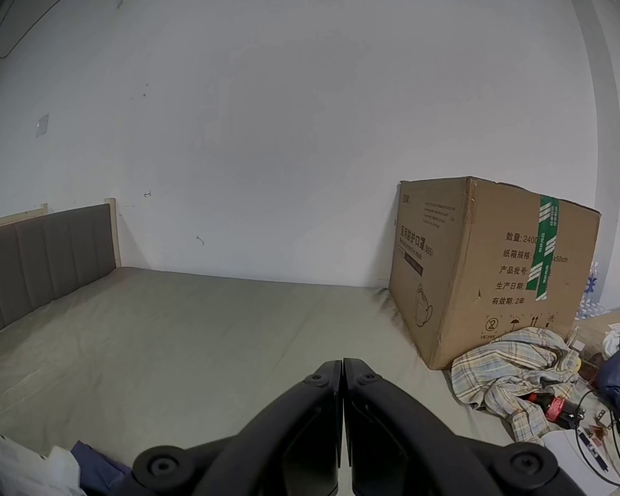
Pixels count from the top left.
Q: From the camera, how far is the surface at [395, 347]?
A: 0.67 m
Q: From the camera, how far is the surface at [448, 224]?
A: 0.56 m
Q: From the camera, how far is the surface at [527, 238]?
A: 0.46 m
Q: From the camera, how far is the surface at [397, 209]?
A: 1.08 m
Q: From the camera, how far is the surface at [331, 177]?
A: 1.08 m
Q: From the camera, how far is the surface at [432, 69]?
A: 0.90 m
